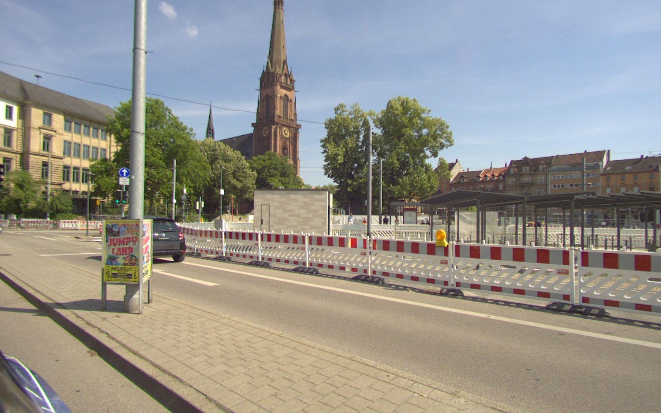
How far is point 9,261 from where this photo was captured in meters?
10.8

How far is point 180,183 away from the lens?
58967mm

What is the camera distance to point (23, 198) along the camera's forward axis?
50.3 meters

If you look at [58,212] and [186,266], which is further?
[58,212]

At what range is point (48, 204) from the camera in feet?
162

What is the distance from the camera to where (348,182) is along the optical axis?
5448 cm

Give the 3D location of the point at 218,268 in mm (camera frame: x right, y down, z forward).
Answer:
(-3317, 1788, 10657)

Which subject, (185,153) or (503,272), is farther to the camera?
(185,153)

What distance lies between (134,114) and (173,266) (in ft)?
23.8

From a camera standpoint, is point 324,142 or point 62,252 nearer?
point 62,252

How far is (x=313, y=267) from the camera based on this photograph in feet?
33.8

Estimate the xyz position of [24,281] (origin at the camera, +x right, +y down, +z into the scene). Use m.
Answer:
(-6.33, 1.51, 7.40)

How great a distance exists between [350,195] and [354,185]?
14.2ft

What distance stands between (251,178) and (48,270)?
213ft

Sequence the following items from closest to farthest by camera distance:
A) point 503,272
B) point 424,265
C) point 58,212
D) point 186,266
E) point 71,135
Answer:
point 186,266, point 503,272, point 424,265, point 58,212, point 71,135

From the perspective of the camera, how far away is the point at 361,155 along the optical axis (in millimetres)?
56240

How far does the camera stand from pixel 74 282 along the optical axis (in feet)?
23.6

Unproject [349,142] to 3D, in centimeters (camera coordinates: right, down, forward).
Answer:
(312, -979, 5748)

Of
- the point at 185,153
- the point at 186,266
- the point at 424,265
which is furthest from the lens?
the point at 185,153

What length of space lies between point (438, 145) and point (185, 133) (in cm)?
4220

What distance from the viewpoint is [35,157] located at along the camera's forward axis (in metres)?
58.5

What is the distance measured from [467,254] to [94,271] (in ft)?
30.6

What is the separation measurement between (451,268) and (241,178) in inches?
2394
